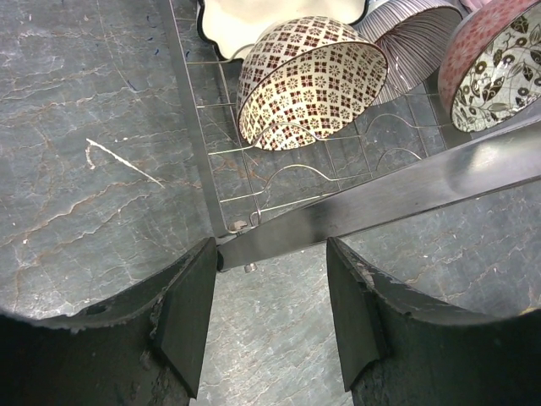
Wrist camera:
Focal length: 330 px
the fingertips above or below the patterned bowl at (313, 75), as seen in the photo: below
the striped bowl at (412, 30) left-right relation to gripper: right
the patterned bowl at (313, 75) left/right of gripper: right
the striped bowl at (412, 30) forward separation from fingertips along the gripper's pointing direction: 237 mm
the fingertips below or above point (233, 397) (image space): above
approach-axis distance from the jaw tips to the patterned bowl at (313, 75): 173 mm
